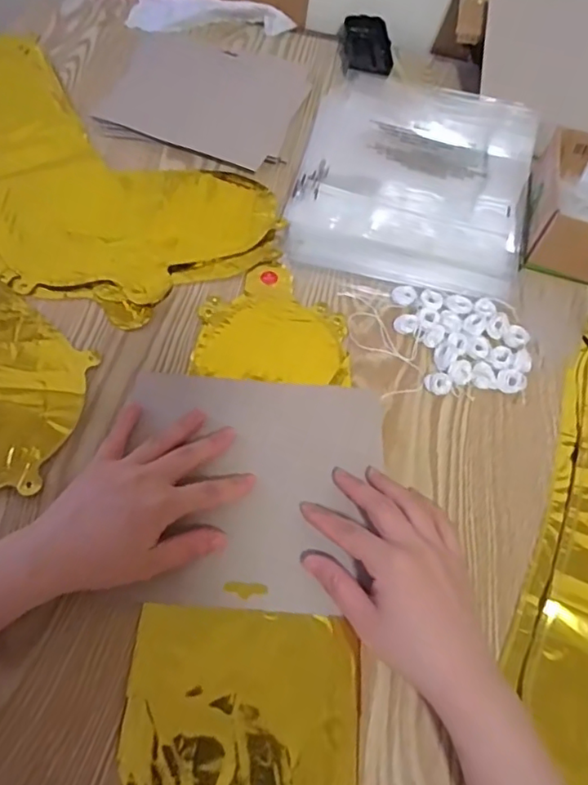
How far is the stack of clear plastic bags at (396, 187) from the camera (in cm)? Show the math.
Endpoints: (299, 166), (523, 206)
True span ~ 22.8 cm
Span in pixels = sqrt((523 - 299)**2 + (206 - 166)**2) = 228 px
Focal length ~ 570 px
Depth = focal length * true span / span in pixels = 570 * 22.8 / 228 = 57.0 cm
